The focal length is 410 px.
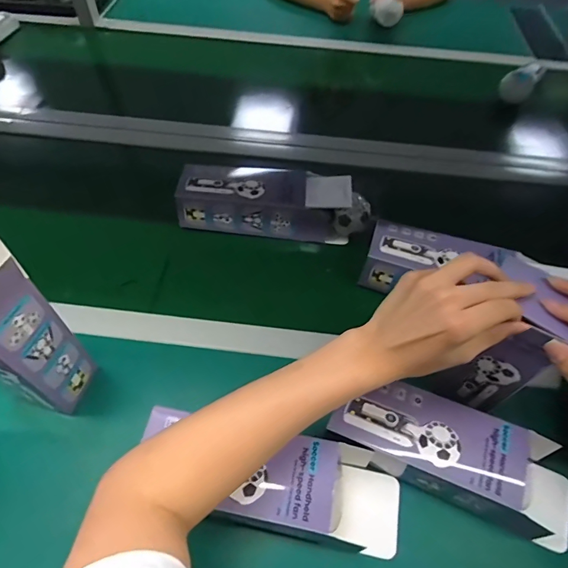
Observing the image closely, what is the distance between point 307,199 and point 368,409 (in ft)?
1.051

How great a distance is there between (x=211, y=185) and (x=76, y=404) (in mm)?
347

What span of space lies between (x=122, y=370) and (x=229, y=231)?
0.255 meters

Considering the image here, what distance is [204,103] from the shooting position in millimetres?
1400

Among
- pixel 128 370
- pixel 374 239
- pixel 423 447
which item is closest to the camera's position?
pixel 423 447

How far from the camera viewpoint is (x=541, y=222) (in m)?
0.683

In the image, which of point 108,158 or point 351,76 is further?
point 351,76

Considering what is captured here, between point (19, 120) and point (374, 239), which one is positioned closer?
point (374, 239)

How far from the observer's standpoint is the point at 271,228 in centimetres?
63.3

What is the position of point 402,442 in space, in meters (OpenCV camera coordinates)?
(0.119, 0.159, 0.410)

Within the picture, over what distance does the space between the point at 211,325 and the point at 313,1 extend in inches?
38.70

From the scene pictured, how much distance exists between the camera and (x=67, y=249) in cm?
61.3

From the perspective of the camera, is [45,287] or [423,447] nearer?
[423,447]

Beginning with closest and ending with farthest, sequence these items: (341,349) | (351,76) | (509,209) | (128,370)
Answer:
(341,349) < (128,370) < (509,209) < (351,76)

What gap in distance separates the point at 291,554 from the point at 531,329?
312 millimetres

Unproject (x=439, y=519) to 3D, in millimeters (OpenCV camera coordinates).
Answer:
(165, 250, 434)

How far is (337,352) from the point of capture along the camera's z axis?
1.147ft

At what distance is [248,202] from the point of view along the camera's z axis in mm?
603

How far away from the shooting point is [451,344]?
314 mm

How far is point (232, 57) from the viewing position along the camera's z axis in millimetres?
1830

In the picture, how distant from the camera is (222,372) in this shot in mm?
530

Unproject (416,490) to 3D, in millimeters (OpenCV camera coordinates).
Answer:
(143, 223, 443)

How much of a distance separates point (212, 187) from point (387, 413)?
39.9 cm
